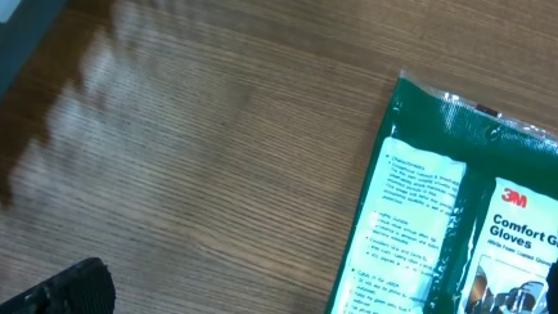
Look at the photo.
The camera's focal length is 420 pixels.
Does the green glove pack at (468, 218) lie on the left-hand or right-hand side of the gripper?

Right

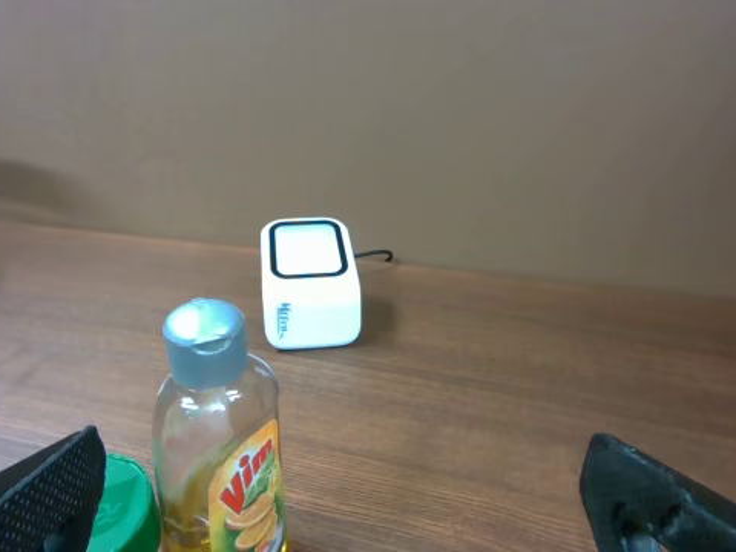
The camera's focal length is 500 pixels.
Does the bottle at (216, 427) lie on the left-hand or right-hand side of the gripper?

Left

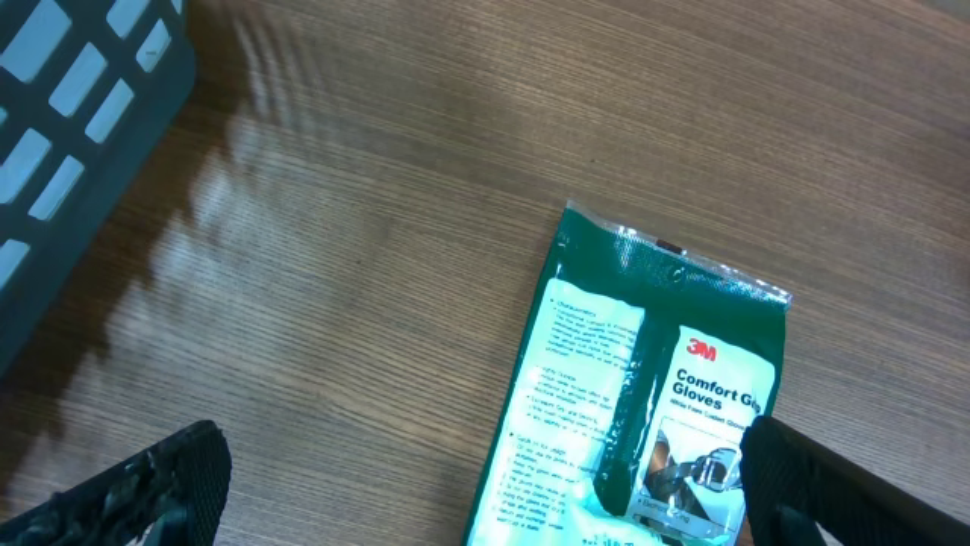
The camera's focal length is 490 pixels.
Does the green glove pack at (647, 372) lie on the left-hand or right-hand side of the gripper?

Right

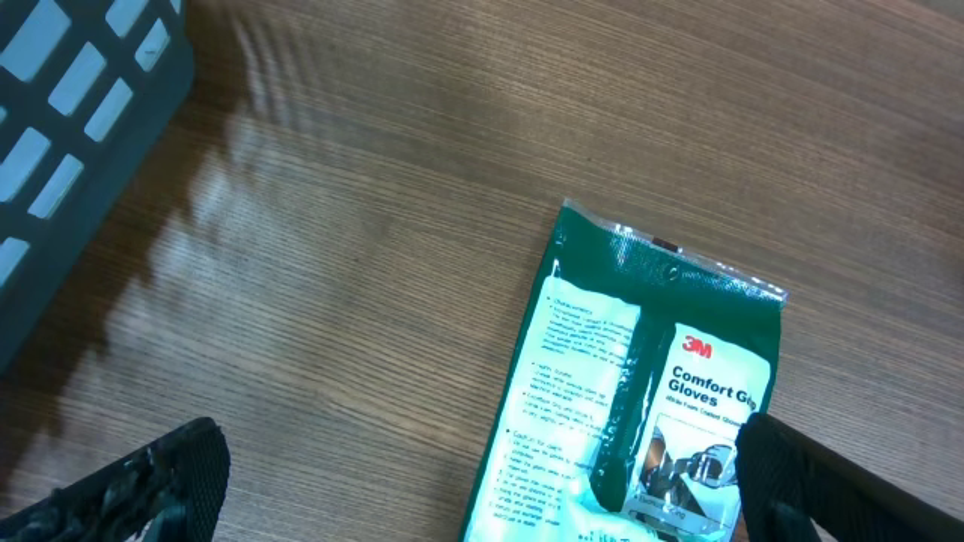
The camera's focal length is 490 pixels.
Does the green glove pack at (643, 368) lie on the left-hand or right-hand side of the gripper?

Right

